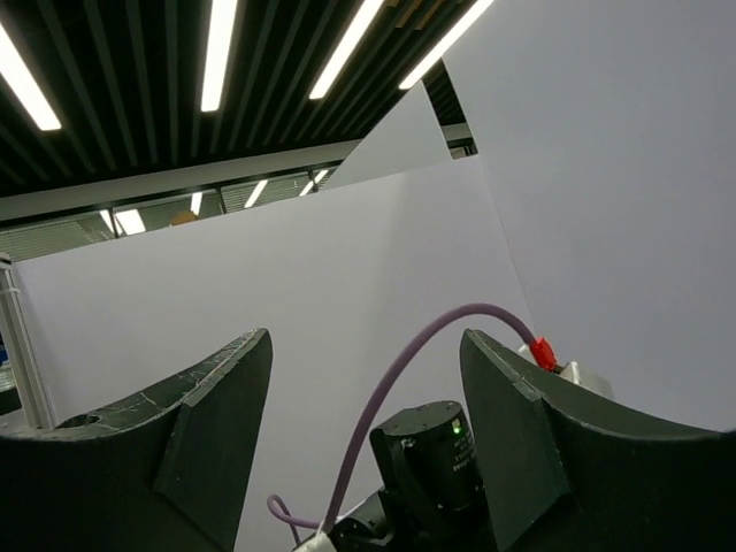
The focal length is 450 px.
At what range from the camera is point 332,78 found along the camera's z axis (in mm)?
2564

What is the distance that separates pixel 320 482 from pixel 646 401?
665 millimetres

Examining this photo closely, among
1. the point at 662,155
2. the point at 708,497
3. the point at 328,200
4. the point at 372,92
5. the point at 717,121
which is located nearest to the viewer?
the point at 708,497

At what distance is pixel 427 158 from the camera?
1293mm

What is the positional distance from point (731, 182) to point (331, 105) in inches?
112.81

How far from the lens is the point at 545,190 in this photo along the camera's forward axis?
0.968 m

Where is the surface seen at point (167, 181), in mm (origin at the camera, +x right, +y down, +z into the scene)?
(-1633, -769, 3715)

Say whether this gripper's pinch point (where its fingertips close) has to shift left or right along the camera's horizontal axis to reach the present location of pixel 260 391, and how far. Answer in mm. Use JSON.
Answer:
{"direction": "left", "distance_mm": 29}

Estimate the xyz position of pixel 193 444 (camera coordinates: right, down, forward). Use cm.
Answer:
(-3.2, 3.2, 8.4)

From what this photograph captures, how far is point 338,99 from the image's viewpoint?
309.9cm

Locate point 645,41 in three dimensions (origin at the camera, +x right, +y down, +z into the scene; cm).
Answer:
(44.2, -36.6, 70.6)

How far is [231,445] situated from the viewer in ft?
0.353

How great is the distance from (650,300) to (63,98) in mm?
2814

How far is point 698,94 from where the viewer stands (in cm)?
66.0

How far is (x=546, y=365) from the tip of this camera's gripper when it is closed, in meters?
0.160

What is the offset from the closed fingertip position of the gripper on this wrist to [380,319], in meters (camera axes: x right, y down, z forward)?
(0.034, 0.075, 0.807)

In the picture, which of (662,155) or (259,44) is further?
(259,44)

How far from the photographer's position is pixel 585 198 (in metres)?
0.884

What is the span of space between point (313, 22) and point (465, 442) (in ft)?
7.841

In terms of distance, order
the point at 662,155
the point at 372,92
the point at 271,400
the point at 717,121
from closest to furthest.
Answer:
the point at 717,121 < the point at 662,155 < the point at 271,400 < the point at 372,92

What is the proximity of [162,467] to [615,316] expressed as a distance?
98.6cm

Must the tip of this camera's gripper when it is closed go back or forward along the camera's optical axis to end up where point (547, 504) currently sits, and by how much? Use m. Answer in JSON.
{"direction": "back", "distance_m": 0.068}

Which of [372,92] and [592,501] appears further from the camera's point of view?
[372,92]

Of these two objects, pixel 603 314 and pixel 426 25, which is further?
pixel 426 25

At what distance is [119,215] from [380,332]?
3478 millimetres

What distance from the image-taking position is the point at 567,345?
1037 millimetres

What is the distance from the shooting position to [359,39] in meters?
2.151
